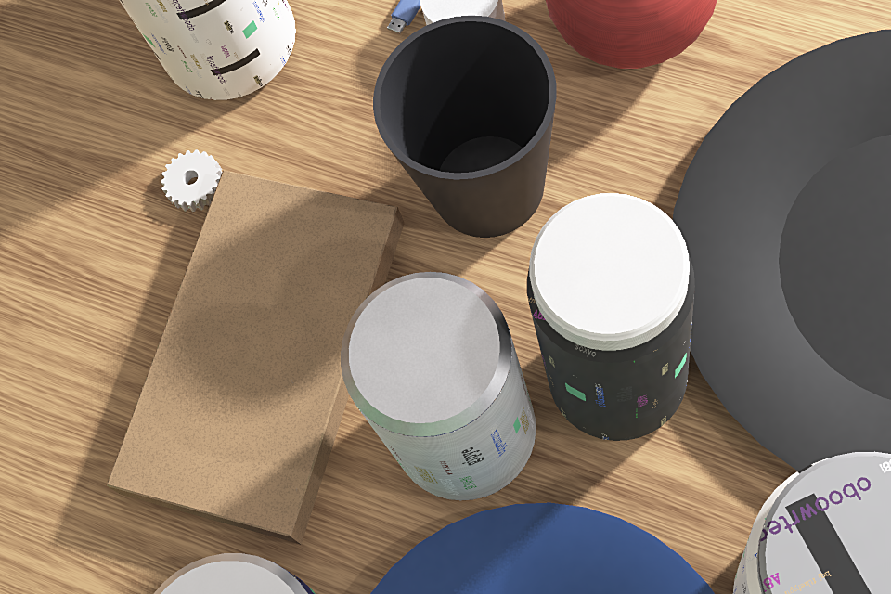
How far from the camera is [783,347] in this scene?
2.001ft

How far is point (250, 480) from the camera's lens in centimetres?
61.0

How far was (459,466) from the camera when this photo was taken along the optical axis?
0.551 meters

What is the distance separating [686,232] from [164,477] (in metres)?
0.265

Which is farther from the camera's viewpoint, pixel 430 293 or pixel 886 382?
pixel 886 382

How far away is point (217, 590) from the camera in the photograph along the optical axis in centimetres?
58.0

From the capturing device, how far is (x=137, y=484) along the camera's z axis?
0.617m

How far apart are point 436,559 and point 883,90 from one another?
0.999 ft

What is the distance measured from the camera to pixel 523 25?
0.697m

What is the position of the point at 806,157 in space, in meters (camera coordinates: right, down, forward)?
(0.171, -0.066, 0.642)

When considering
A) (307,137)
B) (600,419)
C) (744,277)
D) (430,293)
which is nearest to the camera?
(430,293)

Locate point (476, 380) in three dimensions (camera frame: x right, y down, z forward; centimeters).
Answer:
(1.2, 3.1, 50.5)

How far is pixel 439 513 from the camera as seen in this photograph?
0.614 m

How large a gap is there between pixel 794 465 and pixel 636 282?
0.148m

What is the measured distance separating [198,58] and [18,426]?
19.9 cm

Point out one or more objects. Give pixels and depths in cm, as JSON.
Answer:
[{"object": "gear", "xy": [187, 172], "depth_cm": 68.6}, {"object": "plug", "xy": [404, 15], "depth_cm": 70.2}]

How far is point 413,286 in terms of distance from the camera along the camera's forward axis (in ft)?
1.712

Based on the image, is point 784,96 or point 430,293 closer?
point 430,293
